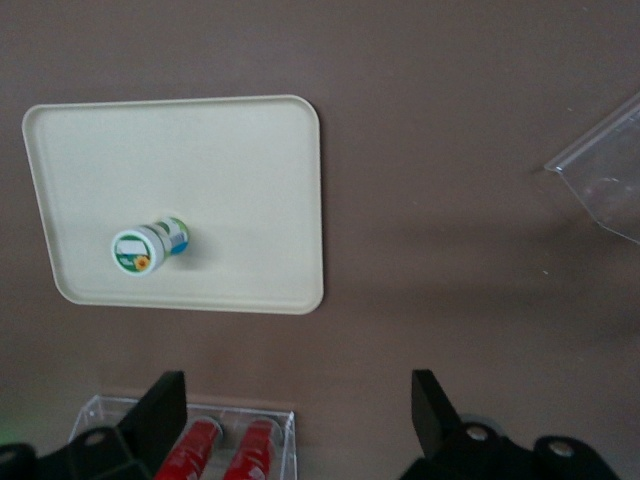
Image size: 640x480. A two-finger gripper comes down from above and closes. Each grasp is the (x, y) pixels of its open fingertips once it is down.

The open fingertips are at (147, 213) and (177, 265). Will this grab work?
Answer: Yes

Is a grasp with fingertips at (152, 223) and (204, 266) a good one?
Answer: No

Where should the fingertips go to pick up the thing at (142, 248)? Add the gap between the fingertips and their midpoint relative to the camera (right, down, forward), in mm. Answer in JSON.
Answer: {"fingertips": [[131, 218], [163, 274]], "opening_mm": 75, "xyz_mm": [-208, 7, 452]}

